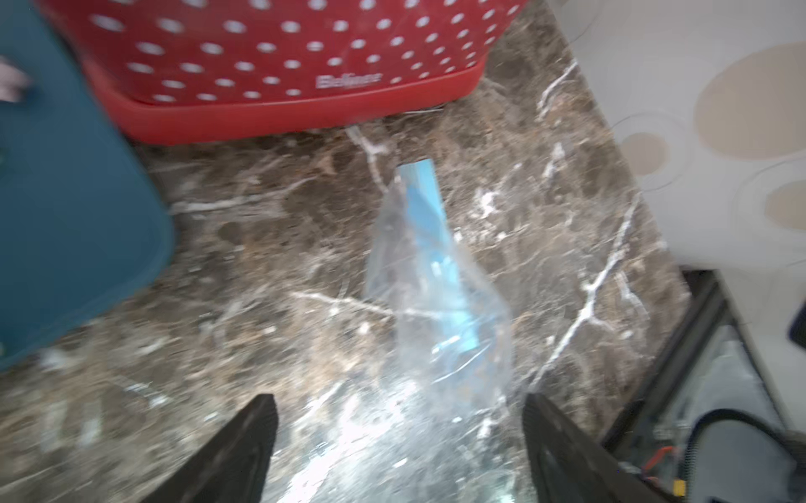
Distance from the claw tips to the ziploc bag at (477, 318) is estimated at 179 millimetres.
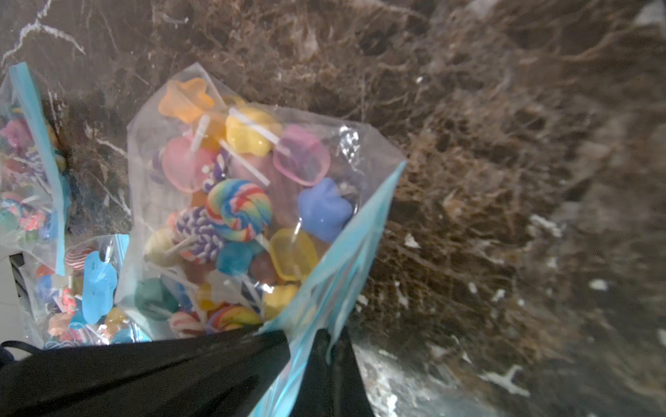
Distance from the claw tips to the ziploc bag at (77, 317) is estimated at 256 millimetres.
